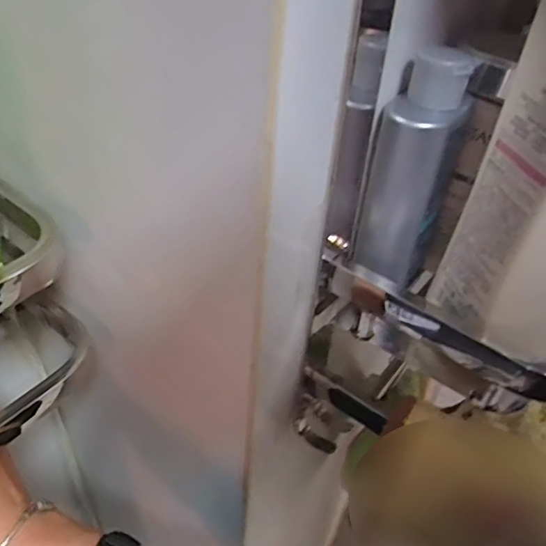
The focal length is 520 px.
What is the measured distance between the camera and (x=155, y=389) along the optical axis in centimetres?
38.3

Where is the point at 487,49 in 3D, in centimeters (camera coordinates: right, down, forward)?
(10.9, -11.3, 26.5)

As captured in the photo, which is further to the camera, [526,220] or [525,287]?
[525,287]

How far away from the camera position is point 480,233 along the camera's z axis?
26.0cm

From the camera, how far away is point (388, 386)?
0.33m

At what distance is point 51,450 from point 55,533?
10.23 inches

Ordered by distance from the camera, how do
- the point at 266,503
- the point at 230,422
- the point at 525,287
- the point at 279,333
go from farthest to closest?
the point at 266,503 → the point at 230,422 → the point at 279,333 → the point at 525,287

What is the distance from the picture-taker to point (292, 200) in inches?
10.06

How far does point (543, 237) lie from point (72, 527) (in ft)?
1.17

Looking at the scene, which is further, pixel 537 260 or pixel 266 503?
pixel 266 503

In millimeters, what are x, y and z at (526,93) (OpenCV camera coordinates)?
(106, -75, 219)

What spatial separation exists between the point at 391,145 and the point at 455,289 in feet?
0.28

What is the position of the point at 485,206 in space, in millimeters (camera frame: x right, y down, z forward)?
(104, -33, 256)

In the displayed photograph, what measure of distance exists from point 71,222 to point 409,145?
209mm

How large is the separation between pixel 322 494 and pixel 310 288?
0.70m

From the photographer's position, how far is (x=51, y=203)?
0.33 metres

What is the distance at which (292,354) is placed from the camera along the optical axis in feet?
1.00

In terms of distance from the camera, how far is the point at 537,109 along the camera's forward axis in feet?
0.72

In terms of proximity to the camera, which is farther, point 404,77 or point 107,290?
point 107,290

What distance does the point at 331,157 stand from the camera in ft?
0.79

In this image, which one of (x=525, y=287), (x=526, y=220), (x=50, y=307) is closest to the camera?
(x=526, y=220)

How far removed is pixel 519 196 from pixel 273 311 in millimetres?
132

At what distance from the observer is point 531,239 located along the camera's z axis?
9.54 inches
